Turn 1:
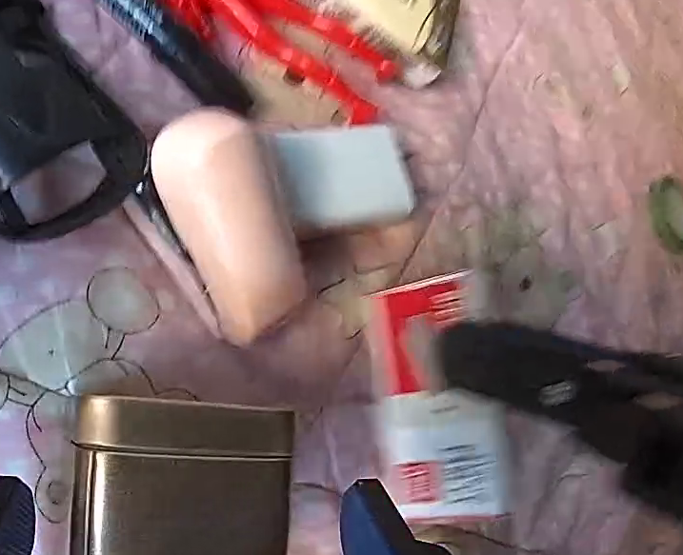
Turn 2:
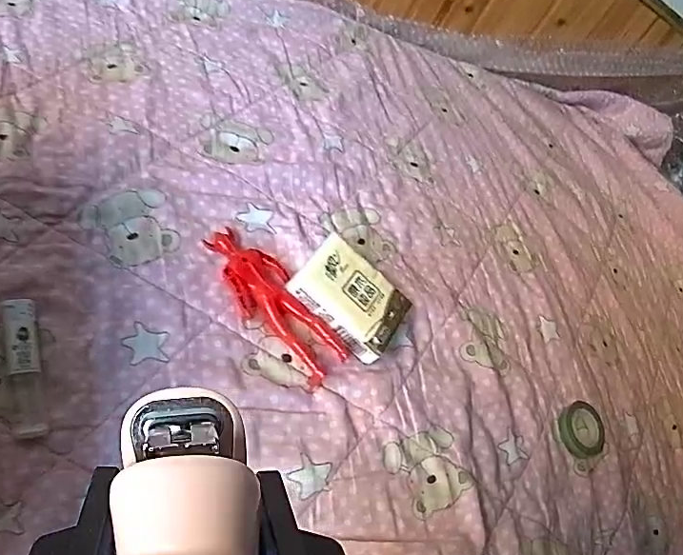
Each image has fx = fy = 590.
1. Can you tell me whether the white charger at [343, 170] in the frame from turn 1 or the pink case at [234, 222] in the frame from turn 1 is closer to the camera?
the pink case
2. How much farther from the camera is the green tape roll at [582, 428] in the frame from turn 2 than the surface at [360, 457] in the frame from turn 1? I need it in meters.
0.284 meters
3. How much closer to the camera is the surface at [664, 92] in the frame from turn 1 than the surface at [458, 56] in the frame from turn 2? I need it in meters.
0.335 meters
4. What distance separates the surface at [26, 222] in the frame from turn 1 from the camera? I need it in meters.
0.127 meters
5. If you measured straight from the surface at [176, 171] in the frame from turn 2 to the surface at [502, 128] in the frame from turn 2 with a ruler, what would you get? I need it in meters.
0.421 meters
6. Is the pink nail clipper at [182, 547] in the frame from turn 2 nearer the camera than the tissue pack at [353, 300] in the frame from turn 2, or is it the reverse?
the pink nail clipper
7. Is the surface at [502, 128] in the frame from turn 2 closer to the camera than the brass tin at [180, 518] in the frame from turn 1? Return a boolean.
false
